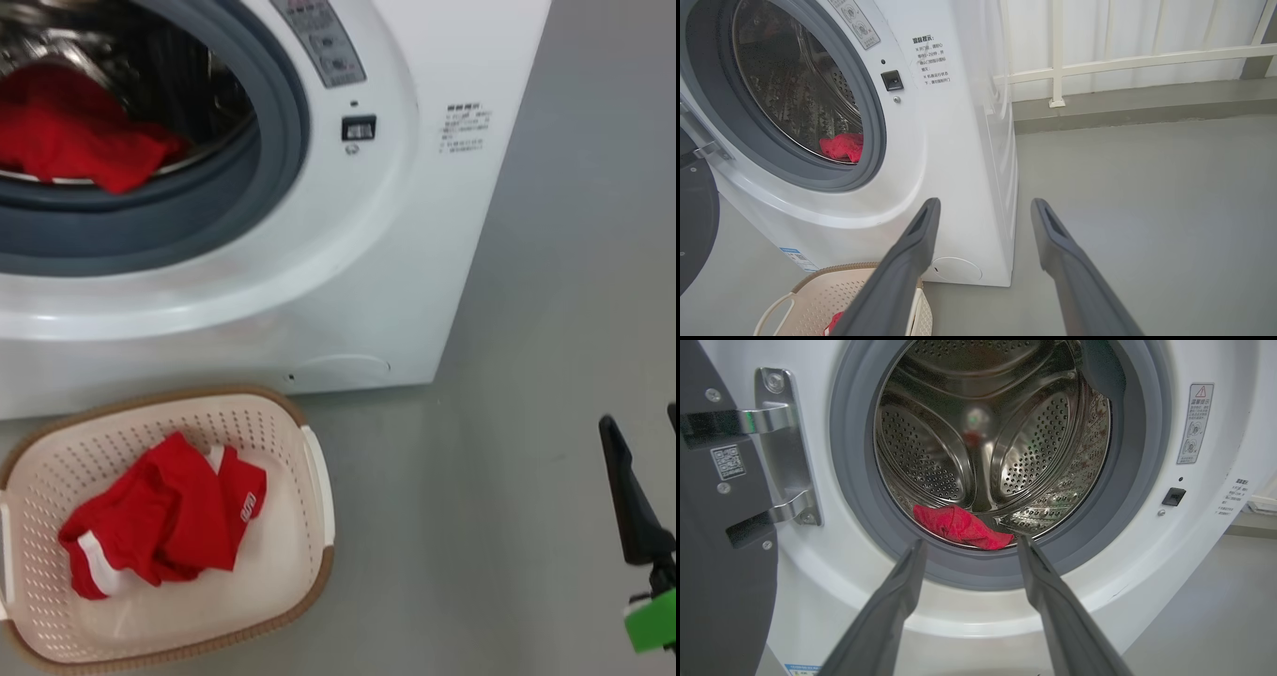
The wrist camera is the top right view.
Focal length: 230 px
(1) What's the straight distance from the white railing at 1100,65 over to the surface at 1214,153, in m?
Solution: about 0.475 m
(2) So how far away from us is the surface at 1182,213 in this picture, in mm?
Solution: about 527 mm
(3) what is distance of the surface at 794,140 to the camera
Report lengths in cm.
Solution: about 44.3 cm
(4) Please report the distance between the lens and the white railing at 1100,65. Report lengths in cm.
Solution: about 86.8 cm
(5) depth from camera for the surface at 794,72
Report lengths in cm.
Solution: about 50.6 cm
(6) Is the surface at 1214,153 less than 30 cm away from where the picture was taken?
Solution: nope
